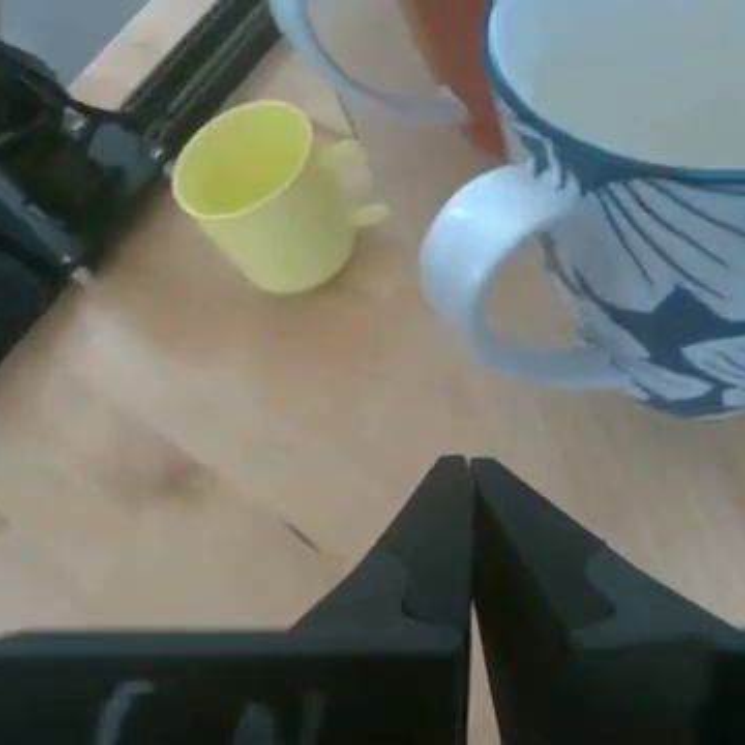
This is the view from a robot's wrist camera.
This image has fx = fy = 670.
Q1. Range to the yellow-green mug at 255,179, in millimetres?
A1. Somewhere near 413 millimetres.

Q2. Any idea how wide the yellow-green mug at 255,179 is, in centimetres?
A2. Best guess: 11.1 centimetres.

